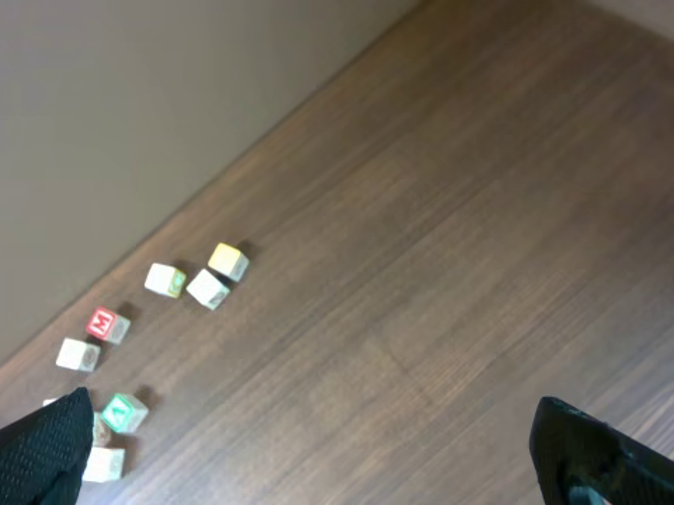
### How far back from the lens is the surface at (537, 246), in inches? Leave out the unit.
19.3

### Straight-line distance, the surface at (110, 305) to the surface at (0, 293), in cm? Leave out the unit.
11.7

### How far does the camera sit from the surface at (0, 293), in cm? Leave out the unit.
47.8

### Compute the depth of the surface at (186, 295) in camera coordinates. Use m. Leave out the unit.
0.541

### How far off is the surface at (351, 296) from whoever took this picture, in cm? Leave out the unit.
50.5

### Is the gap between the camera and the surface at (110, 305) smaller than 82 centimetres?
Yes

